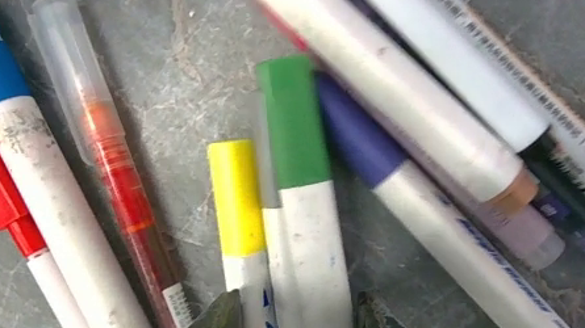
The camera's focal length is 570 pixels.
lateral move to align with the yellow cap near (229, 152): left by 0.018 m
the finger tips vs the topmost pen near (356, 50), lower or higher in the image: lower
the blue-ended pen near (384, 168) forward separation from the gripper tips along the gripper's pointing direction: 0.020 m
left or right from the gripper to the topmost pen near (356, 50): right
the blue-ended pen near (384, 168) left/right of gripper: right
